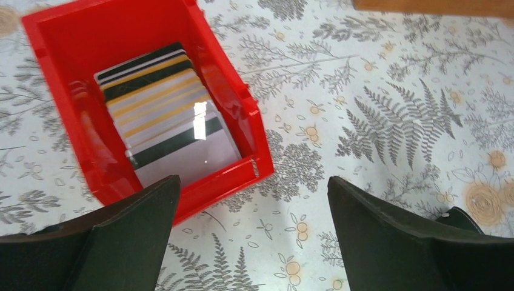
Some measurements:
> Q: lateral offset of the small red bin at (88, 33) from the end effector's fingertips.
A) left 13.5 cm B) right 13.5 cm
A
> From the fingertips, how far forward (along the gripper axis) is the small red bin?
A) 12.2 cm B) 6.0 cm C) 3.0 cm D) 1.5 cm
A
